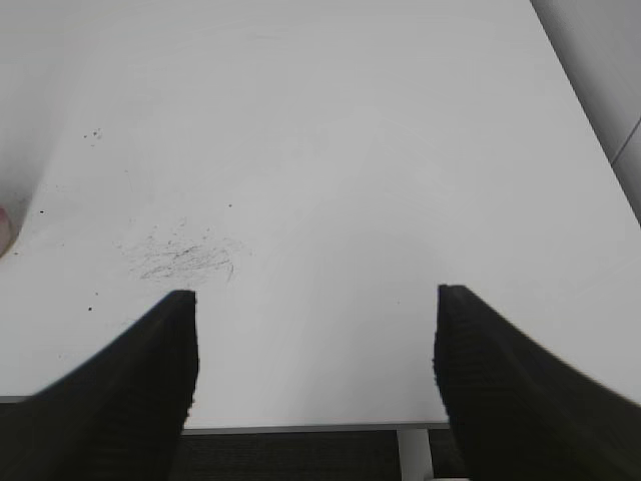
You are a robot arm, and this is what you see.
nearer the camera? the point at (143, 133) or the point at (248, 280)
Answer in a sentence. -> The point at (143, 133) and the point at (248, 280) differ in depth, and the closer of them is the point at (248, 280).
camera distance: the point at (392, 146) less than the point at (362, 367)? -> No
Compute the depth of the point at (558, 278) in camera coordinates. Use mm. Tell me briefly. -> The point at (558, 278) sits 388 mm from the camera.
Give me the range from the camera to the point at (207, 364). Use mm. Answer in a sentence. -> The point at (207, 364) appears at a camera distance of 353 mm.
